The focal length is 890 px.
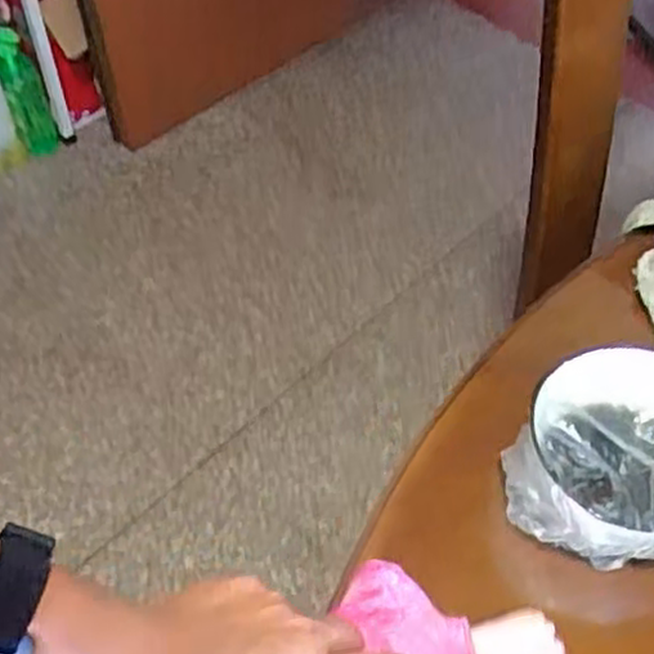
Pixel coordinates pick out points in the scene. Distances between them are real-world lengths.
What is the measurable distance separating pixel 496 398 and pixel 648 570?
0.478 feet

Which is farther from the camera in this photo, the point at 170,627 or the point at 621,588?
the point at 621,588

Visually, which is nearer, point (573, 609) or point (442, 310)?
point (573, 609)

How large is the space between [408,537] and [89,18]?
4.852 ft

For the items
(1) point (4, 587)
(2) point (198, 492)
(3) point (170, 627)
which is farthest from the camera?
(2) point (198, 492)

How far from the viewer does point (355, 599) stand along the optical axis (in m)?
0.474

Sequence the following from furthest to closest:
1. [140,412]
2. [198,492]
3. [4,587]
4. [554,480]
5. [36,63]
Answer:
[36,63], [140,412], [198,492], [554,480], [4,587]

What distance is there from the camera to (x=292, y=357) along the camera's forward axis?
60.08 inches

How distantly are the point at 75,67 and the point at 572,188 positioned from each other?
1.188 metres

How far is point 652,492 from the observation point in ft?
1.495

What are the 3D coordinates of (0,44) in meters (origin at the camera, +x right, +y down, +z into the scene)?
(-0.582, -0.499, 1.666)

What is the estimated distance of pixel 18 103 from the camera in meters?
1.709

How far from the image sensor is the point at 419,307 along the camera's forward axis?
1.732 metres

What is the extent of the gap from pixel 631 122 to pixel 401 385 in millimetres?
872

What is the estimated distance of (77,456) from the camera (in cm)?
138.5

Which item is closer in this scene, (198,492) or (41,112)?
(198,492)

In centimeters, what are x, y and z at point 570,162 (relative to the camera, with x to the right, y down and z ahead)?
(24.9, -16.5, 92.3)

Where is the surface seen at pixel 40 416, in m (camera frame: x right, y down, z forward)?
(-0.458, 0.145, 1.425)

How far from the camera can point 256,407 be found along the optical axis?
147.7 cm

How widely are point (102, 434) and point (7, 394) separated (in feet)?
0.610

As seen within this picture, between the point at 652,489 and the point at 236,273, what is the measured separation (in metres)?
1.513

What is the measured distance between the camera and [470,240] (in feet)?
5.538

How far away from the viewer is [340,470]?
4.891 ft
